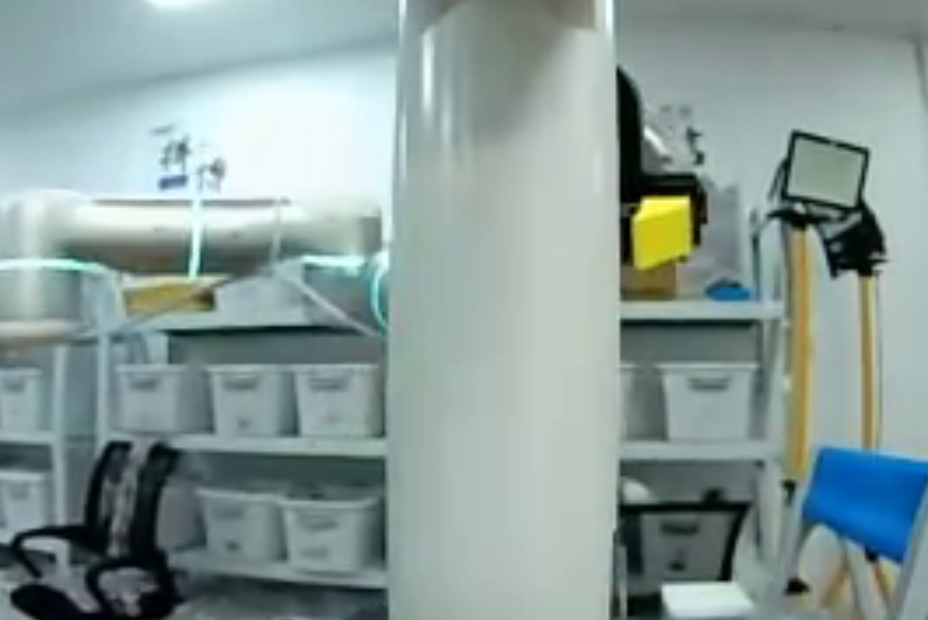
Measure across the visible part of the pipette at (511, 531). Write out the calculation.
Real size ≈ 2.3 cm
Edge pixels: (386, 534), (614, 530)
Size in the image = sqrt((614 - 386)^2 + (534 - 530)^2) = 228 px
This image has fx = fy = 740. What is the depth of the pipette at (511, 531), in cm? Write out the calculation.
Depth = focal length * real size / size in the image = 740 * 2.3 / 228 = 7.5 cm
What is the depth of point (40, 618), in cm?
182.2
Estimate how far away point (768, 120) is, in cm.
262.3
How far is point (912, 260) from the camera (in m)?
2.521
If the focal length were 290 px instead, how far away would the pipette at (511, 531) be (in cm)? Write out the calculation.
Depth = focal length * real size / size in the image = 290 * 2.3 / 228 = 2.9 cm
